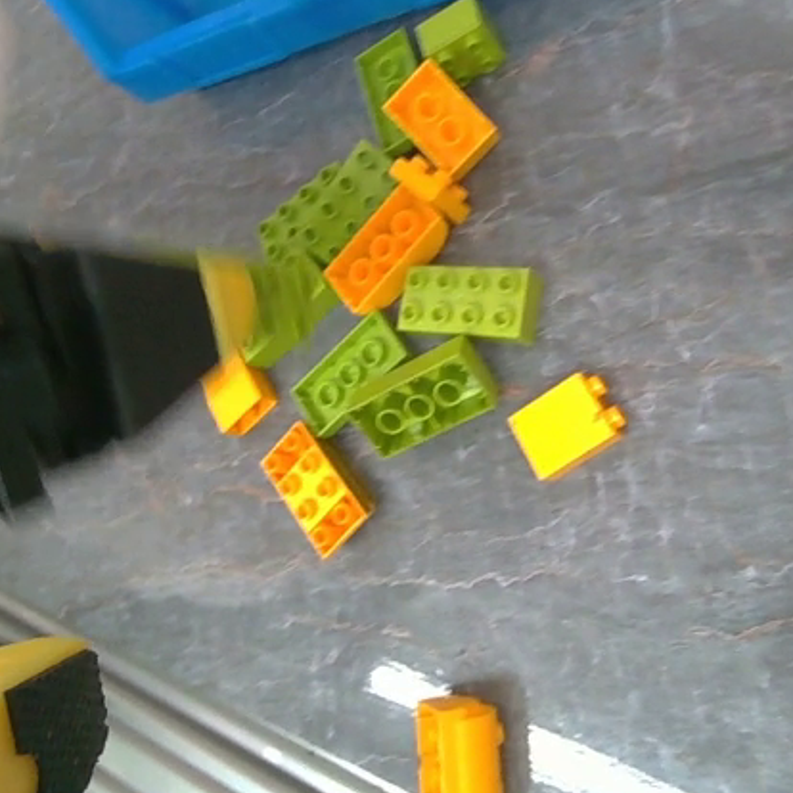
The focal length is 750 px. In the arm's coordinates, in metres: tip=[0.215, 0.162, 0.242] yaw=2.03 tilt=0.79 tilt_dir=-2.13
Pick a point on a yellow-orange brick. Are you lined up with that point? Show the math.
Yellow-orange brick: at (566, 426)
Going straight down, the gripper lands at: (742, 579)
Offset right in the image ≈ -0.065 m
Offset up in the image ≈ 0.063 m
Image right, in the arm's axes = (cos(yaw), sin(yaw)) = (cos(2.03), sin(2.03)) = (-0.443, 0.896)
Image up, in the arm's axes = (-sin(yaw), cos(yaw)) = (-0.896, -0.443)
Move = offset right · image right + offset up · image up = -0.065 · (-0.443, 0.896) + 0.063 · (-0.896, -0.443) = (-0.028, -0.086) m
New position = tip + move = (0.215, 0.162) + (-0.028, -0.086) = (0.187, 0.076) m
Length of the move = √((-0.028)² + (-0.086)²) = 0.090 m
Lined up (within 0.02 m)? 0.090 ≥ 0.02, so no
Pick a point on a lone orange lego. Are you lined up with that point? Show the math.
Lone orange lego: at (460, 763)
Going straight down, the gripper lands at: (742, 579)
Offset right in the image ≈ -0.109 m
Offset up in the image ≈ -0.073 m
Image right, in the arm's axes = (cos(yaw), sin(yaw)) = (cos(2.03), sin(2.03)) = (-0.443, 0.896)
Image up, in the arm's axes = (-sin(yaw), cos(yaw)) = (-0.896, -0.443)
Move = offset right · image right + offset up · image up = -0.109 · (-0.443, 0.896) + (-0.073) · (-0.896, -0.443) = (0.114, -0.065) m
New position = tip + move = (0.215, 0.162) + (0.114, -0.065) = (0.329, 0.097) m
Length of the move = √(0.114² + (-0.065)²) = 0.131 m
Lined up (within 0.02 m)? 0.131 ≥ 0.02, so no
